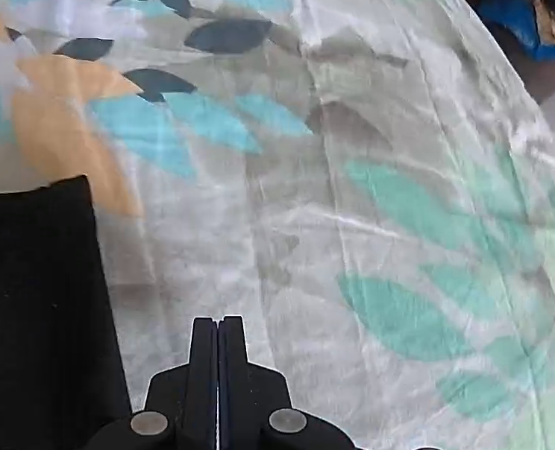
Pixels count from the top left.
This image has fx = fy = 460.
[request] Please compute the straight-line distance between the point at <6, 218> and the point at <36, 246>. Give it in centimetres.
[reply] about 1.2 cm
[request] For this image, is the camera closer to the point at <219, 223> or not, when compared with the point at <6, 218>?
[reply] no
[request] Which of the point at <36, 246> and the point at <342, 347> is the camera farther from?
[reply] the point at <342, 347>
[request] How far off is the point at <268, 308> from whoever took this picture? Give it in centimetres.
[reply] about 13.7 cm
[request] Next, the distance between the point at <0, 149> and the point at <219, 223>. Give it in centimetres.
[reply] about 7.3 cm
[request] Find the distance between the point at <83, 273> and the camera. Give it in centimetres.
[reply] about 11.6 cm
